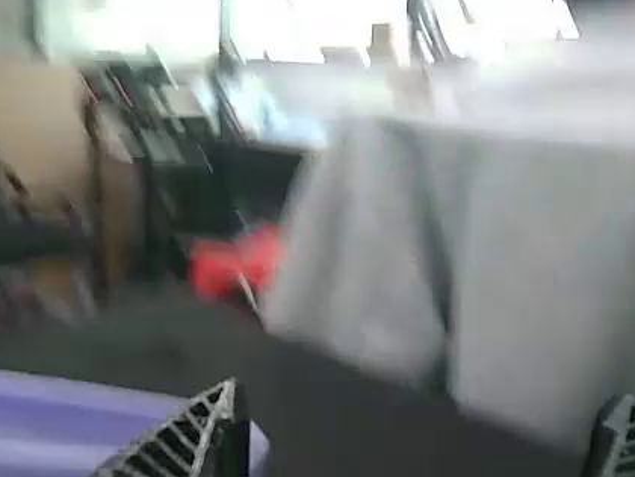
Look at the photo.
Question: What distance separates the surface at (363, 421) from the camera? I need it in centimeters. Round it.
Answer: 49

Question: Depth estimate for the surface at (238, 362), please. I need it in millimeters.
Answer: 566

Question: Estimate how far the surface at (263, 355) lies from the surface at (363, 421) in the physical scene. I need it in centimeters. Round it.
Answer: 12

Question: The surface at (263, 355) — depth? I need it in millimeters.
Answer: 579

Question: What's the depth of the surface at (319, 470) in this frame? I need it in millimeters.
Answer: 436

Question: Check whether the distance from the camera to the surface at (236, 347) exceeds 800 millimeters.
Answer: No.

